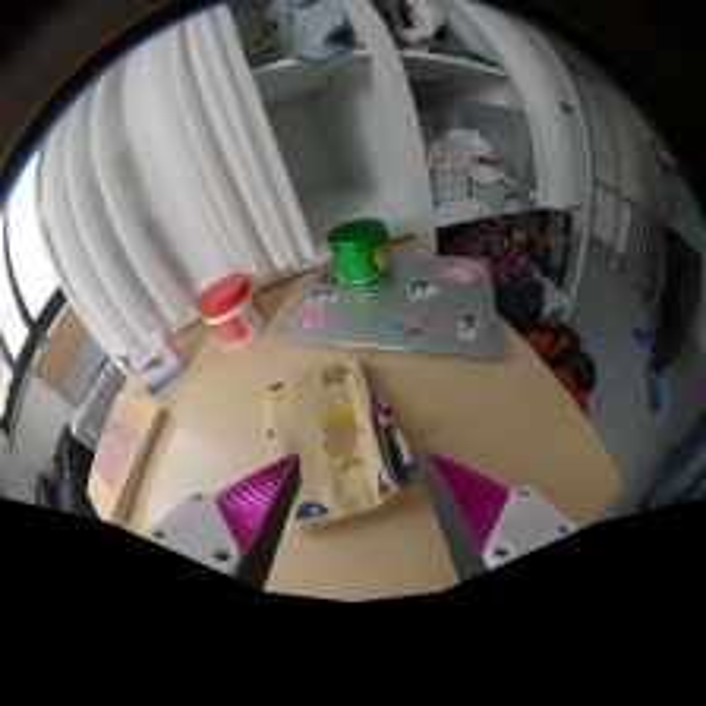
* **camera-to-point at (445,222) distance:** 53.9 cm
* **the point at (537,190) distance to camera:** 43.5 cm
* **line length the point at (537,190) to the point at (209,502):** 73.1 cm
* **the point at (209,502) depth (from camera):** 8.8 cm
